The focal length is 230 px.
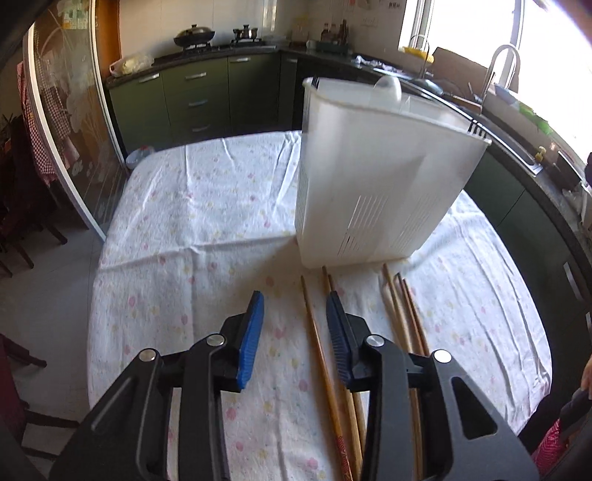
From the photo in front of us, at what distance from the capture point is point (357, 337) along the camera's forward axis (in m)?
0.079

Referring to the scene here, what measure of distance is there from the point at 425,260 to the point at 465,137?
0.543ft

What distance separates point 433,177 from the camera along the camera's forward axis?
0.448 ft

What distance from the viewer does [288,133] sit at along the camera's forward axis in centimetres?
39.1

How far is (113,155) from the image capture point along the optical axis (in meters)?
1.115

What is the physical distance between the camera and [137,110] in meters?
1.119

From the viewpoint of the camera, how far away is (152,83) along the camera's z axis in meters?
1.031

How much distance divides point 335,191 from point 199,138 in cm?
180.9

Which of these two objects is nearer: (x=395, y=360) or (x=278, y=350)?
(x=395, y=360)

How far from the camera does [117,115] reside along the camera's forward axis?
1050 millimetres

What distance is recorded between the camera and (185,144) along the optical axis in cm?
154.7

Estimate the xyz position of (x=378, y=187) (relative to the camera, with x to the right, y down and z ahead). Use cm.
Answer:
(5.6, -3.6, 14.1)

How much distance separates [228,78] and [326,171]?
1.691 m

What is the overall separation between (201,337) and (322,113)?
0.186 m

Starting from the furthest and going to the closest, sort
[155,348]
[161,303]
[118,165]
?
[118,165] > [161,303] > [155,348]

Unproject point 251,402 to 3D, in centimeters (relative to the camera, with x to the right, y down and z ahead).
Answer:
(-3.3, 12.3, 14.2)

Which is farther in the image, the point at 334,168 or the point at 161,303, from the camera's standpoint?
the point at 161,303
